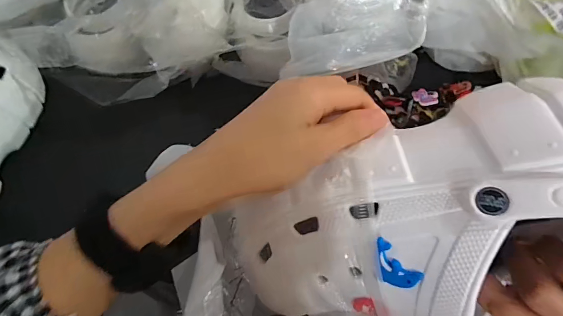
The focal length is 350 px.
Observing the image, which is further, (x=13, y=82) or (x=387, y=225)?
(x=13, y=82)

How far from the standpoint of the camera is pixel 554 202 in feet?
0.58

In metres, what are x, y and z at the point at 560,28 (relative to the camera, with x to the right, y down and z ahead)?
(0.259, -0.121, 0.328)

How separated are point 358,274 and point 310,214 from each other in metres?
0.05

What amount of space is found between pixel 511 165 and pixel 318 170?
10.8 centimetres

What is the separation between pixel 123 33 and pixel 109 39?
0.049 ft

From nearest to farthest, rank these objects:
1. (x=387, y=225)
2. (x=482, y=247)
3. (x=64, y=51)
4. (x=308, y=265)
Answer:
1. (x=482, y=247)
2. (x=387, y=225)
3. (x=308, y=265)
4. (x=64, y=51)

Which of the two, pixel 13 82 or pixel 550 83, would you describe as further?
pixel 13 82

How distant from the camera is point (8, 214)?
39.1 centimetres

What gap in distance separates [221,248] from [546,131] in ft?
0.72

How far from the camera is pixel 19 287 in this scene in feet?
0.63

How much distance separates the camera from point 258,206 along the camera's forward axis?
0.25 metres

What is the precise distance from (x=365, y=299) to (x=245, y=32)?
1.100 ft

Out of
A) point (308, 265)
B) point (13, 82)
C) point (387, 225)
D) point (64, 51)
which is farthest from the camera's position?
point (13, 82)

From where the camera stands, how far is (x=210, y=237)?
26.6 cm

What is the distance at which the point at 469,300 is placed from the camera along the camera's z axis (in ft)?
0.61

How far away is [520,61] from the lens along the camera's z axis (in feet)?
1.27

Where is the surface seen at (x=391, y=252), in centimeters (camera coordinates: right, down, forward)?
(6.3, 5.5, 20.4)

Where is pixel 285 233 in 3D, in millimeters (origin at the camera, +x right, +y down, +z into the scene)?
(3, 50, 234)

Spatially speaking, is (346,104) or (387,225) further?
(346,104)

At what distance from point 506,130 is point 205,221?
0.21 m

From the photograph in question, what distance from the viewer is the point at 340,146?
224 millimetres

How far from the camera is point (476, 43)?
0.41 meters
